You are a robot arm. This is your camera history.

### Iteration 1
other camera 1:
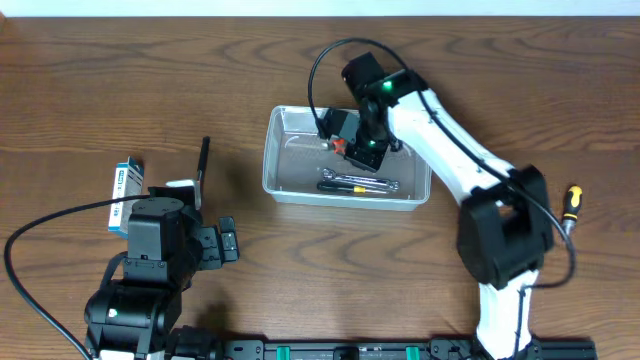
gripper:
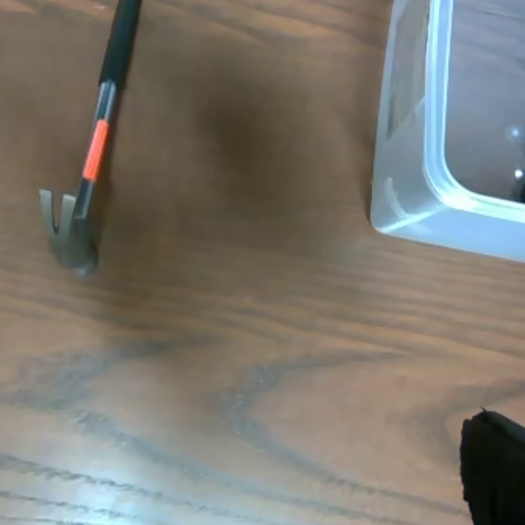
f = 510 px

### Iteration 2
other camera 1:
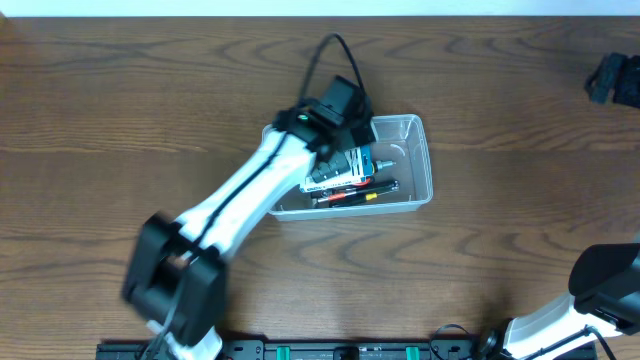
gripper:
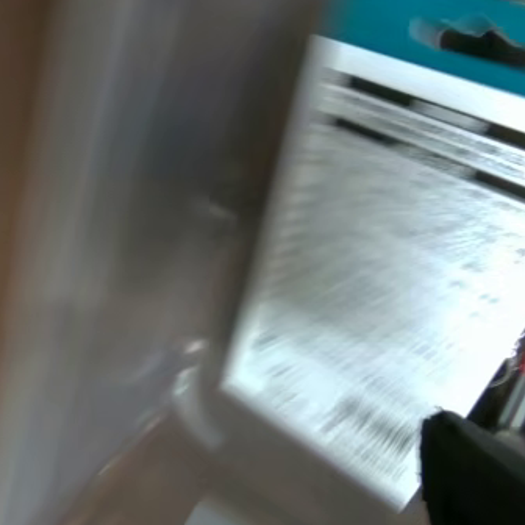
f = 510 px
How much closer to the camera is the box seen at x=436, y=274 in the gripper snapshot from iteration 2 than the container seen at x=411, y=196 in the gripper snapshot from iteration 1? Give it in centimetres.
9.2cm
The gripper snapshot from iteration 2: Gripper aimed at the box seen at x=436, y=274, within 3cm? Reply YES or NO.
NO
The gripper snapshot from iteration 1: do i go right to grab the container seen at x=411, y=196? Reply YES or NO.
YES
